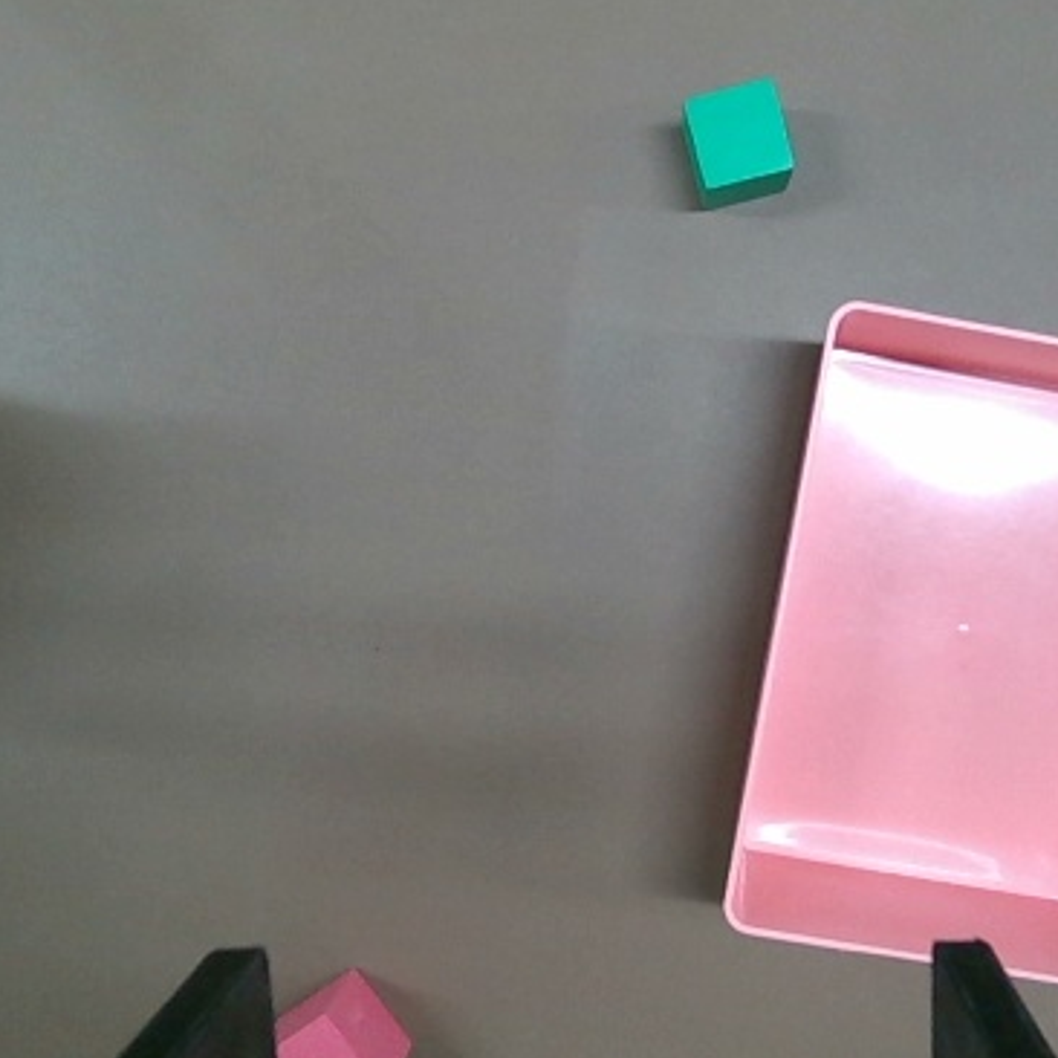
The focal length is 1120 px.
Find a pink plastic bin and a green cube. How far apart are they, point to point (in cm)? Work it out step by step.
Pink plastic bin: pixel (1039, 521), depth ≈ 64.5 cm
Green cube: pixel (738, 143), depth ≈ 58.2 cm
Gap across the image ≈ 26.4 cm
Depth gap = 64.5 − 58.2 = 6.3 cm
Total distance = √(gap across the image² + depth gap²) = √(26.4² + 6.3²) = 27.1 cm
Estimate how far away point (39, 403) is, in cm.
63.9
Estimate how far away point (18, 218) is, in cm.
63.0
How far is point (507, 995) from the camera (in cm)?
66.7
